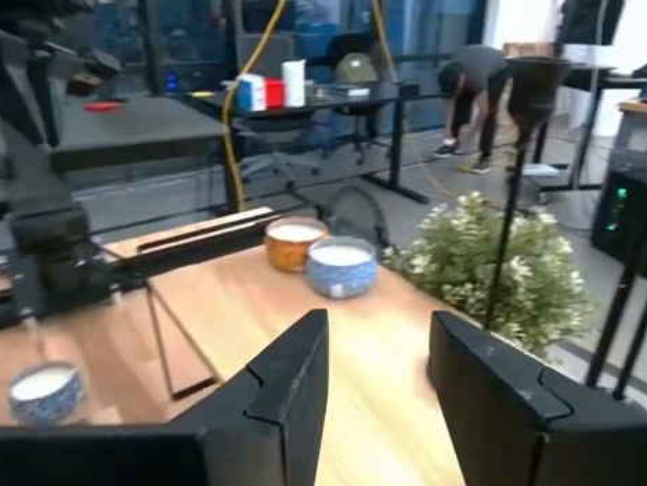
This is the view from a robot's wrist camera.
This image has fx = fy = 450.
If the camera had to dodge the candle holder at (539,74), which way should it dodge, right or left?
left

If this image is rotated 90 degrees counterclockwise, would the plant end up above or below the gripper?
above

